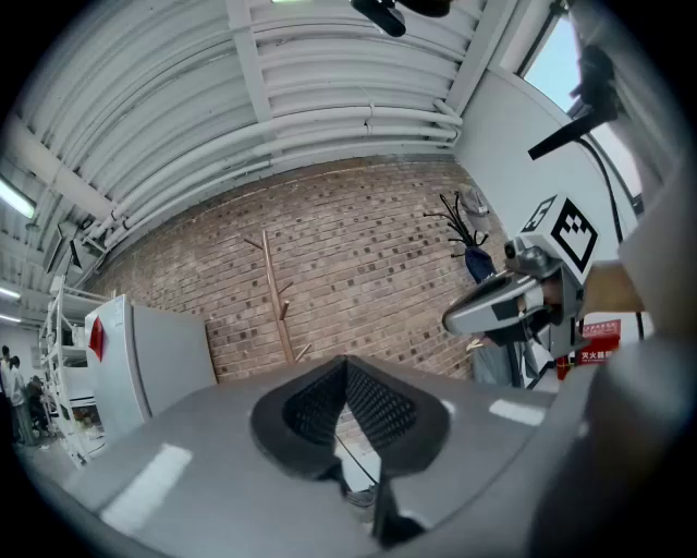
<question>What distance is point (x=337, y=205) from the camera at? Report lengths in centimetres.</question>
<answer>It's roughly 114.9 cm from the lens.</answer>
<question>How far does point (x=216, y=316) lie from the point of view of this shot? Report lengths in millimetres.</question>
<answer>Its depth is about 866 mm.</answer>
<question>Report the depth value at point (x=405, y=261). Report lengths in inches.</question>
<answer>42.1 in.</answer>
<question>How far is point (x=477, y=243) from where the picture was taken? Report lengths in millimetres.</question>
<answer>Depth: 948 mm.</answer>
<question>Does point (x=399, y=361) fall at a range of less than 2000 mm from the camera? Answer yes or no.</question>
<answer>Yes.</answer>
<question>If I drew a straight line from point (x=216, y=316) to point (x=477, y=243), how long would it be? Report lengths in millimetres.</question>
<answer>Approximately 1801 mm.</answer>
